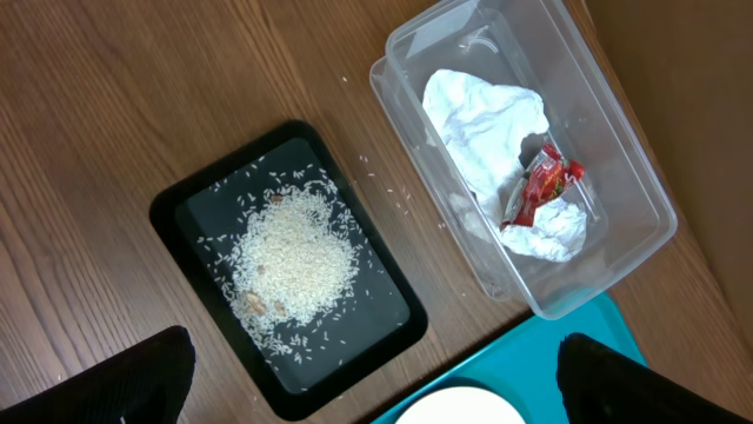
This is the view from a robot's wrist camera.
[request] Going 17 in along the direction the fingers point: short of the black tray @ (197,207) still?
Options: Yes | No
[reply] No
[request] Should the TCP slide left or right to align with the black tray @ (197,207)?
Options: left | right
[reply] left
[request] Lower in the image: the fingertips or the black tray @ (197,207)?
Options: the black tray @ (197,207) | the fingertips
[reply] the fingertips
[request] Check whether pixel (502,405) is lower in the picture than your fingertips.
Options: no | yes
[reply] yes
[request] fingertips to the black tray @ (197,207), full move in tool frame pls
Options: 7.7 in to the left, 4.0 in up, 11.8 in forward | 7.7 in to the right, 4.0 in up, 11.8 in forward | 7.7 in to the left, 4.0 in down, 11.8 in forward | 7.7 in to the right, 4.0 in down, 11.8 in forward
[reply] 7.7 in to the left, 4.0 in down, 11.8 in forward
